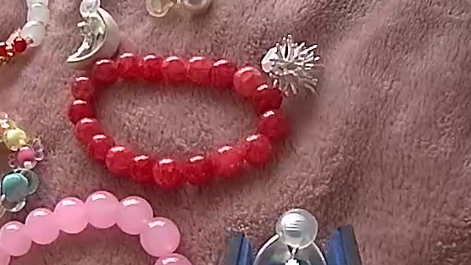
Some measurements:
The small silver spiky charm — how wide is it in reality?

0.8in.

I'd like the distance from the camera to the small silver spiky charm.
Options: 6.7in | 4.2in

6.7in

